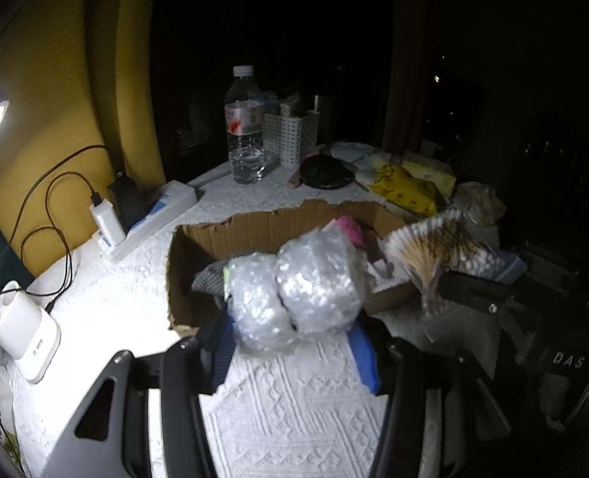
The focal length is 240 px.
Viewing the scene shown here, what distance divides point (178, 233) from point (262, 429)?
0.699ft

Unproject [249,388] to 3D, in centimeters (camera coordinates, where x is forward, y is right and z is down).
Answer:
(18.4, -4.1, 13.8)

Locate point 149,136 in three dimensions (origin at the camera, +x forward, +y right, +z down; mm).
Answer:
(292, -223, -159)

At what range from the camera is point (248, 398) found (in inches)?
6.97

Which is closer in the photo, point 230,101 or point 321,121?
point 230,101

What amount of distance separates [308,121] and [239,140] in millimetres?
168

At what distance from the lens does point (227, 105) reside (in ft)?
1.116

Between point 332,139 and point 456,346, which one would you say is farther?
point 332,139

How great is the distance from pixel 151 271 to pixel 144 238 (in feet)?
0.221

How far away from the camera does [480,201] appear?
38.5 cm

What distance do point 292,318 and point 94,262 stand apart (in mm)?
348

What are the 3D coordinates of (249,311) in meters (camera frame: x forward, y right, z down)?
(0.094, -0.018, 0.030)

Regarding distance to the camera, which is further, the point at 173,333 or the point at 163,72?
the point at 163,72

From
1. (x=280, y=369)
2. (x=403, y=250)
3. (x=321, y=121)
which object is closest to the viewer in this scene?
(x=403, y=250)

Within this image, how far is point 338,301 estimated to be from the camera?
0.285 ft

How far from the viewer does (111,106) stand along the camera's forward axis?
207 mm

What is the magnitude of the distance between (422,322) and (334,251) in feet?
0.748

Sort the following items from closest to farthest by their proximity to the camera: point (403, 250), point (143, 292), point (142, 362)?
point (142, 362) < point (403, 250) < point (143, 292)

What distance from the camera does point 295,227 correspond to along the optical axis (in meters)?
0.288

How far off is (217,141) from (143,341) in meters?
0.553

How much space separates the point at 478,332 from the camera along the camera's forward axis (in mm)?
228

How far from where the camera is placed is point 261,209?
15.11 inches

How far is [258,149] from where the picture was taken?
405mm
